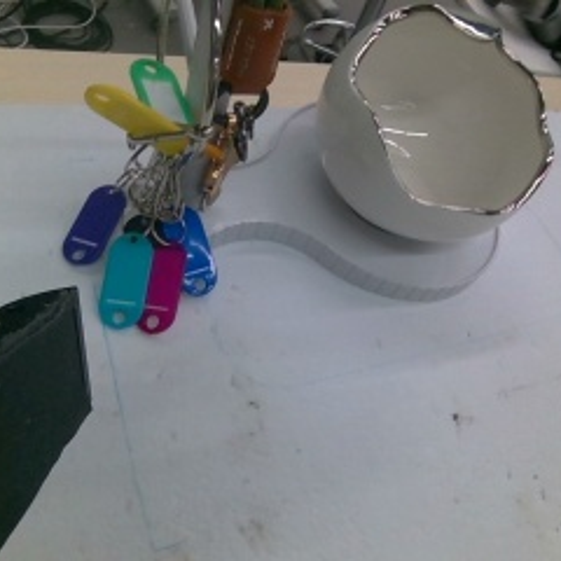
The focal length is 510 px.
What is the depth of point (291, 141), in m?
0.339
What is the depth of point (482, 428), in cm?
28.1
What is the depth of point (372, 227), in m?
0.319
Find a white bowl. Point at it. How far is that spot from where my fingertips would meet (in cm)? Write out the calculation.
Where the fingertips would meet: pixel (321, 313), depth ≈ 11.4 cm
White bowl: pixel (433, 136), depth ≈ 34.0 cm
Forward = object depth - fingertip depth = 34.0 - 11.4 = 22.6 cm
Right of the fingertips ≈ 9.4 cm
Down from the fingertips ≈ -10.4 cm
Distance = √(forward² + right² + down²) = √(22.6² + 9.4² + (-10.4)²) = 26.6 cm
